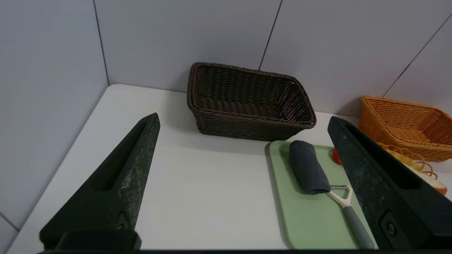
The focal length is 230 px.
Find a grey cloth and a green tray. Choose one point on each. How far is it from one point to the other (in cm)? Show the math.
Grey cloth: at (308, 170), depth ≈ 47.7 cm
Green tray: at (317, 229), depth ≈ 42.9 cm
Difference in the image plane ≈ 10.4 cm
Depth difference = 47.7 - 42.9 = 4.8 cm
Total distance = √(difference in the image plane² + depth difference²) = √(10.4² + 4.8²) = 11.5 cm
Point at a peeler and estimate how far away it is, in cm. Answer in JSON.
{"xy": [360, 232], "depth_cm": 42.0}
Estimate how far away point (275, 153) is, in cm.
55.0
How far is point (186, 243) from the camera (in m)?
0.373
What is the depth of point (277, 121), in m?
0.491
